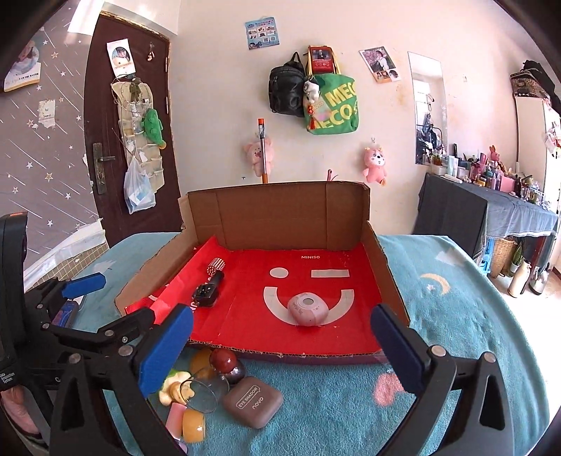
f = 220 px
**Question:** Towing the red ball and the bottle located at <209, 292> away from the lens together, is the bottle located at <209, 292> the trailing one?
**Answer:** No

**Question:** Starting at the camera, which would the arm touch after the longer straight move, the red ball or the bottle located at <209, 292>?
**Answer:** The bottle

